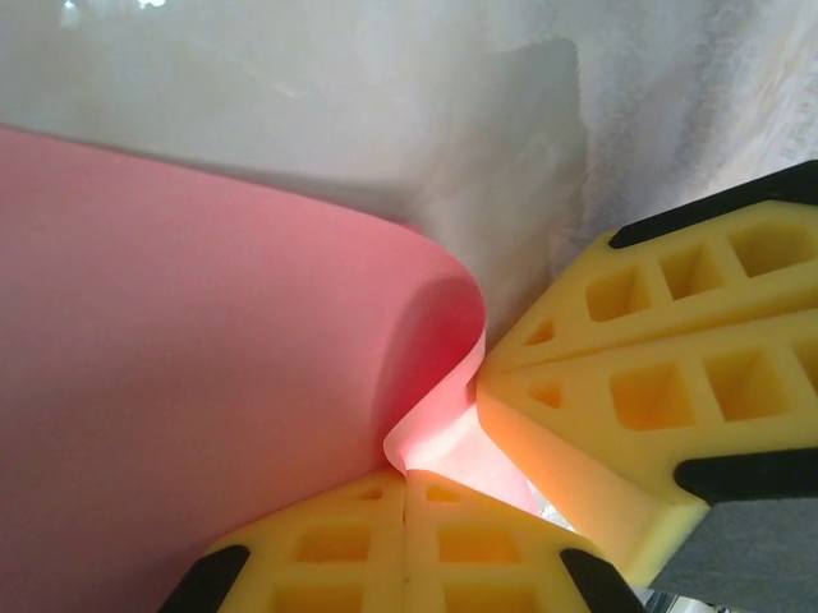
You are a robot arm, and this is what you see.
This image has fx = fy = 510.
Measured left/right from the fingertips, the pink sheet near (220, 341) sits 0.020 meters left.
In the eye-in-hand camera, the up/down gap between the gripper's aim and the pink sheet is 0.045 meters up.
The depth of the pink sheet is 0.055 meters.
